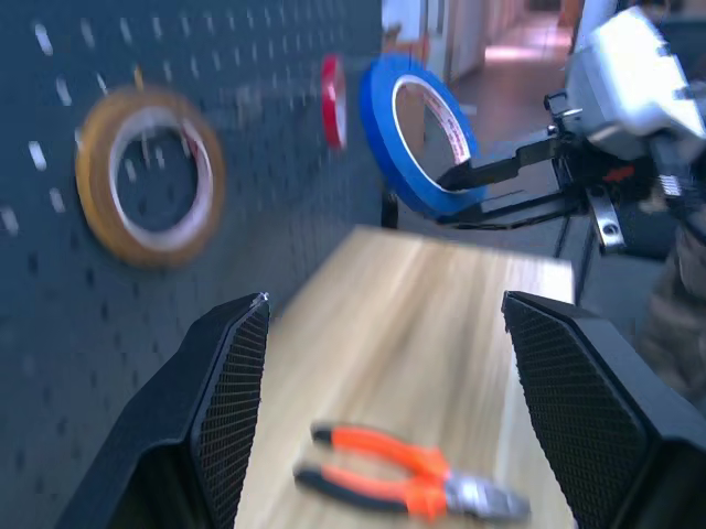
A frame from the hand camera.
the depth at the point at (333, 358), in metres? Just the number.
0.402
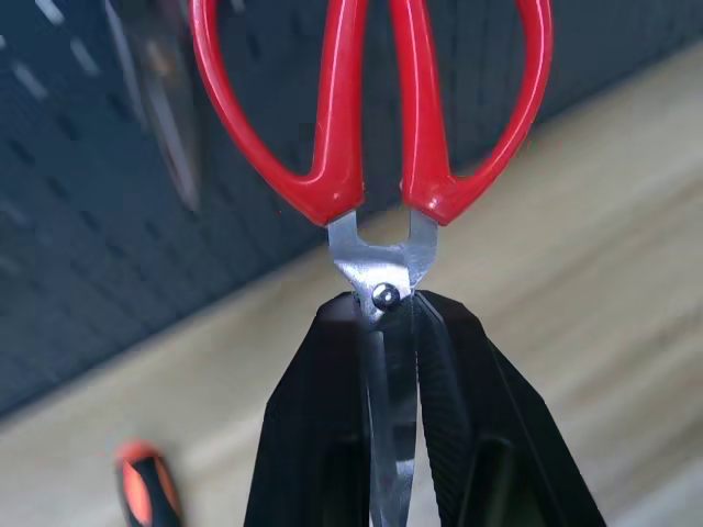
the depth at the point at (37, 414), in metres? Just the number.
0.302
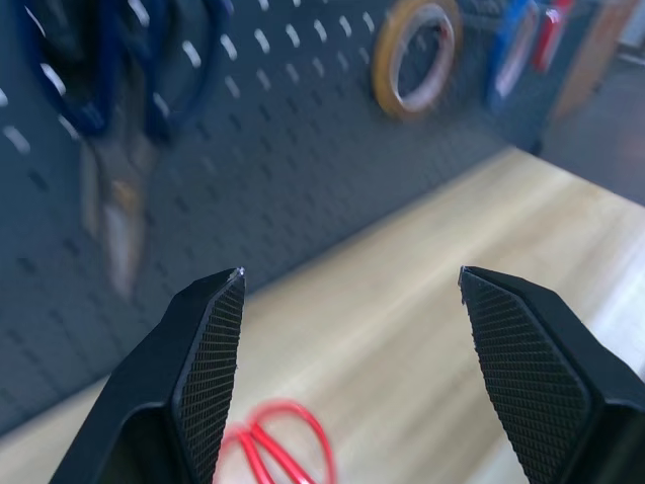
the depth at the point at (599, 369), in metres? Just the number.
0.062
